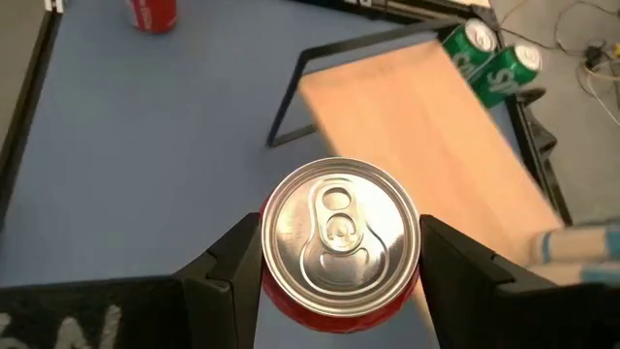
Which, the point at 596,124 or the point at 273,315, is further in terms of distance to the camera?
the point at 596,124

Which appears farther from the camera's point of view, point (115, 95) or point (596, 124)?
point (596, 124)

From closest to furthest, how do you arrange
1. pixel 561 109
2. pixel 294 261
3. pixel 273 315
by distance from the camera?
pixel 294 261 < pixel 273 315 < pixel 561 109

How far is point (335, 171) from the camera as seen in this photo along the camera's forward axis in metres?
0.108

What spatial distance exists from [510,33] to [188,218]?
2549 millimetres

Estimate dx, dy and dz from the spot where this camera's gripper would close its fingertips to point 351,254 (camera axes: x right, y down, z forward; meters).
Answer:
(0.001, 0.006, -0.012)

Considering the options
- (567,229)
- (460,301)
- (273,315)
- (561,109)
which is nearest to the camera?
(460,301)

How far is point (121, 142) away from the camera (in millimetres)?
367

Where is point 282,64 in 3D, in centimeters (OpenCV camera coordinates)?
(-4.6, -17.1, 47.8)

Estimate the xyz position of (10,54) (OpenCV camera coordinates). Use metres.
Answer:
(-0.355, -0.143, 0.364)

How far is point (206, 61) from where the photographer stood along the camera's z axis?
440mm

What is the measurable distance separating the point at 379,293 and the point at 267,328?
29.1cm

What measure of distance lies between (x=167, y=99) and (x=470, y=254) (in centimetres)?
41.6

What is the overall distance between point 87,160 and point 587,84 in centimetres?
292.5

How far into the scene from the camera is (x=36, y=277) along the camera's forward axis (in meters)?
0.297

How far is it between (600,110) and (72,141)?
2885 mm

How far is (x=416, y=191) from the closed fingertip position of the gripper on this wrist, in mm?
197

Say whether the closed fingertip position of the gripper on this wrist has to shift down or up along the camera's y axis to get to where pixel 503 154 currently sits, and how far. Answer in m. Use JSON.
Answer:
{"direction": "up", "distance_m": 0.042}

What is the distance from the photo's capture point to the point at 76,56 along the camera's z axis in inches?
15.18

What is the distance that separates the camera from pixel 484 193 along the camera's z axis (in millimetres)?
310

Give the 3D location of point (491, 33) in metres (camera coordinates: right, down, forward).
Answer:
(0.259, -0.207, 0.448)

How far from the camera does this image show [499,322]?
6.2 centimetres

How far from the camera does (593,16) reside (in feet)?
8.335

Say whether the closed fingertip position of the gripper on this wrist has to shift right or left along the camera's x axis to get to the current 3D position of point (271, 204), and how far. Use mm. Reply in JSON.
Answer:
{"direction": "left", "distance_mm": 24}

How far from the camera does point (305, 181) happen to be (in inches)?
4.20

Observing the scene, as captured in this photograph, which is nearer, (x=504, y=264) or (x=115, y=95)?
(x=504, y=264)
